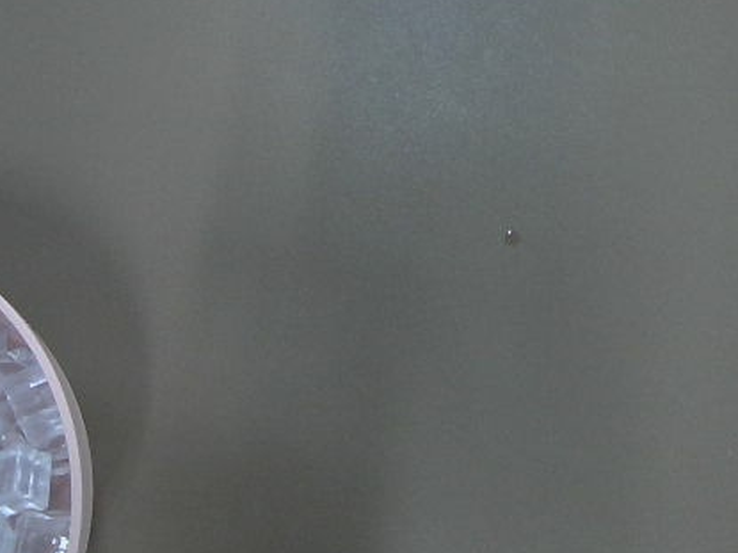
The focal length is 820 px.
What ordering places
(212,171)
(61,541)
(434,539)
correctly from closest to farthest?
(61,541), (434,539), (212,171)

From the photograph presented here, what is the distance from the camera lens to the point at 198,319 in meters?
0.379

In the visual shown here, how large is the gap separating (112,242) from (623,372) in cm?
24.2

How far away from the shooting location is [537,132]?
0.396m

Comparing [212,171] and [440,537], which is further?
[212,171]

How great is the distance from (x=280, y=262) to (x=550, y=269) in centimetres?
12.4

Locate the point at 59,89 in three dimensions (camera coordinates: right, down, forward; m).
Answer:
(-0.154, -0.093, 0.396)

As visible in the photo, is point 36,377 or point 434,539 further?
point 434,539

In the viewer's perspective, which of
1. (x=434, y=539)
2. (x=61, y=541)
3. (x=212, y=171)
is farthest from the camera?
(x=212, y=171)

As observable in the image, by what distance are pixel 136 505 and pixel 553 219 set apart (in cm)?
23.1

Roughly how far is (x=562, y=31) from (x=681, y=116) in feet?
0.226

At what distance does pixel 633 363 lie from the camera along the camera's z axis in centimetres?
37.8

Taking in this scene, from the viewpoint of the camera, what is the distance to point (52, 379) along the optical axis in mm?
277

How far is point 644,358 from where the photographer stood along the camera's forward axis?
0.379 metres

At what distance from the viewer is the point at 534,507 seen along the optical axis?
0.367m

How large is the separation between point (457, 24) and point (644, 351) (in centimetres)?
17.7

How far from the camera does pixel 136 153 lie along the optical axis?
15.40 inches

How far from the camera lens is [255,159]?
39.2cm

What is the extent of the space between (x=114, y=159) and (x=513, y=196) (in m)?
0.192

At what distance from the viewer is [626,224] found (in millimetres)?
389

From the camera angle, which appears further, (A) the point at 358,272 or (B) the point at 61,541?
(A) the point at 358,272

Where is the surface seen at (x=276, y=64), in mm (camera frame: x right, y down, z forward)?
(-45, -104, 400)

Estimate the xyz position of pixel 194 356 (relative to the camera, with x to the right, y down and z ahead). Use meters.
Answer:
(-0.081, 0.037, 0.376)
